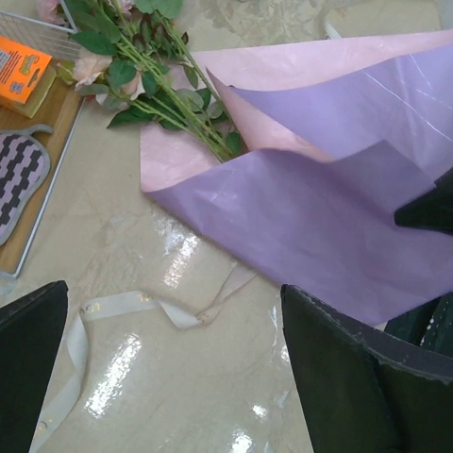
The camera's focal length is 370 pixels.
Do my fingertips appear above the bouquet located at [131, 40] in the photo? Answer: no
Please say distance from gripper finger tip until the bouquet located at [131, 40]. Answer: 42.4 cm
